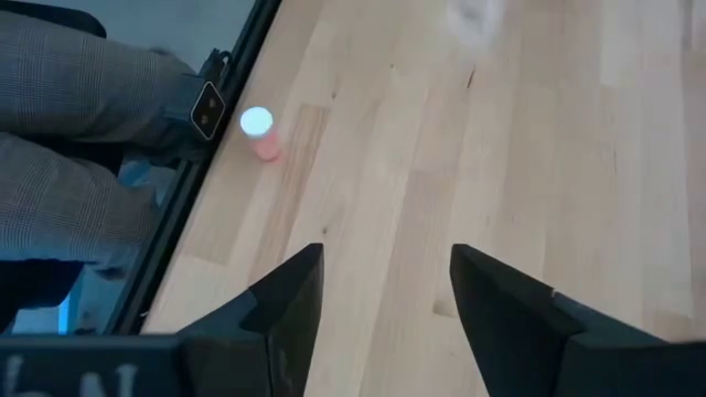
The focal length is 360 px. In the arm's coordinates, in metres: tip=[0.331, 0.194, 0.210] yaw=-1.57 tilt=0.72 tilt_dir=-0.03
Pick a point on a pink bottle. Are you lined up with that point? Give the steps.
Pink bottle: pixel (258, 131)
Spot straight below the gripper: (359, 305)
Error right in the image ~ -0.087 m
Error up in the image ~ 0.132 m
Image right, in the arm's axes = (cos(yaw), sin(yaw)) = (cos(-1.57), sin(-1.57)) = (0.001, -1.000)
Image up, in the arm's axes = (-sin(yaw), cos(yaw)) = (1.000, 0.001)
Move = error right * image right + error up * image up = -0.087 * (0.001, -1.000) + 0.132 * (1.000, 0.001) = (0.132, 0.087) m
Target = tip + move = (0.331, 0.194) + (0.132, 0.087) = (0.463, 0.281) m
Distance to move = sqrt(0.132**2 + 0.087**2) = 0.158 m
Lined up (within 0.02 m)? 0.158 >= 0.02, so no
